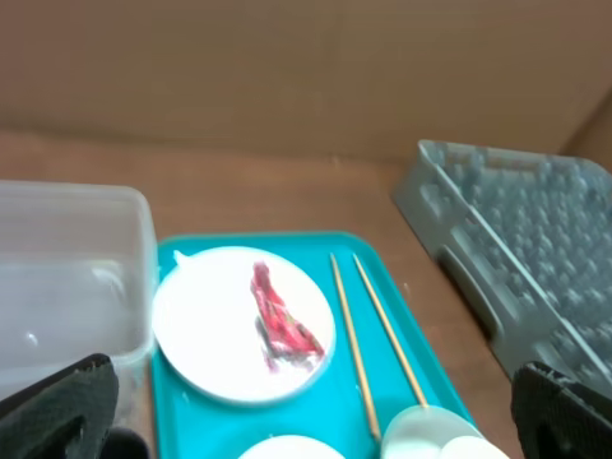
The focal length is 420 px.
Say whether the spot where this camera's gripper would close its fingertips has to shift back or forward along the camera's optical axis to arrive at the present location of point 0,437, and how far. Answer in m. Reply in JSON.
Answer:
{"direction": "back", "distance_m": 0.032}

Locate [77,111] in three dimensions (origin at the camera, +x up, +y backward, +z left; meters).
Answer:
(0.162, -0.574, 0.314)

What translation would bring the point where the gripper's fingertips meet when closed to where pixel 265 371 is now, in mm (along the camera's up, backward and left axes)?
(-104, -307, 40)

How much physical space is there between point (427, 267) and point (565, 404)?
0.561m

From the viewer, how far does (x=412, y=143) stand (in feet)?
2.633

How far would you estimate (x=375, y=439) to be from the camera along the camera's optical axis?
0.394 m

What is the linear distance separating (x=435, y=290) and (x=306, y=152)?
0.326m

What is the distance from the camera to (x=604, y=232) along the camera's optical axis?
2.537 ft

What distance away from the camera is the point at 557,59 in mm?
757

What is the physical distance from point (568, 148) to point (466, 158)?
16.31 inches

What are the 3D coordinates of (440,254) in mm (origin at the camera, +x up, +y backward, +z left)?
(-37, -620, -203)

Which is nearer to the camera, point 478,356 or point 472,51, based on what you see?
point 478,356

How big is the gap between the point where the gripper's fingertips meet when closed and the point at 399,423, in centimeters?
31.2

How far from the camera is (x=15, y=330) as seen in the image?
14.57 inches

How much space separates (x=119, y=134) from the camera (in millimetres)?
614

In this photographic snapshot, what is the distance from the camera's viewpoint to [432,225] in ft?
2.095

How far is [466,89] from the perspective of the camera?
0.747m

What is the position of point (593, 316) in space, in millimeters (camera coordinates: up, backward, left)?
(-131, -606, -433)

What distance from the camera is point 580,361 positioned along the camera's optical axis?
0.435 metres

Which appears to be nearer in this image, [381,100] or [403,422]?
[403,422]

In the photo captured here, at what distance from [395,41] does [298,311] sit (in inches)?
17.50

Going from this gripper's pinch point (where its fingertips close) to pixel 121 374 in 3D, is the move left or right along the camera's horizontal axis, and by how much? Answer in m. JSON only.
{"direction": "left", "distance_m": 0.127}

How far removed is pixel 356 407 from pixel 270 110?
454mm

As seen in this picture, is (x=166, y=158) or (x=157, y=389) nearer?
(x=157, y=389)

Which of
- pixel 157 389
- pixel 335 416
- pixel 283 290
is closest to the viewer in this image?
pixel 157 389

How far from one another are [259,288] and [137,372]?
0.591 feet

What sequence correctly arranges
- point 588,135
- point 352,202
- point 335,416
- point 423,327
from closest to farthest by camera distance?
point 335,416 → point 423,327 → point 352,202 → point 588,135
